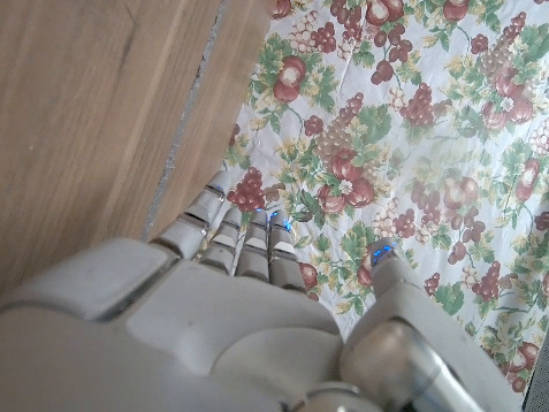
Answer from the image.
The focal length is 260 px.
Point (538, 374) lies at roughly 42 in from the camera.
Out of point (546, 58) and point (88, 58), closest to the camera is point (88, 58).
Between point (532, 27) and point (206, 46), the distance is 30 in.
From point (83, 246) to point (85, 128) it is 3 in.
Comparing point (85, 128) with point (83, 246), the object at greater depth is point (83, 246).
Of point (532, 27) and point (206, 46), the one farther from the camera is point (532, 27).
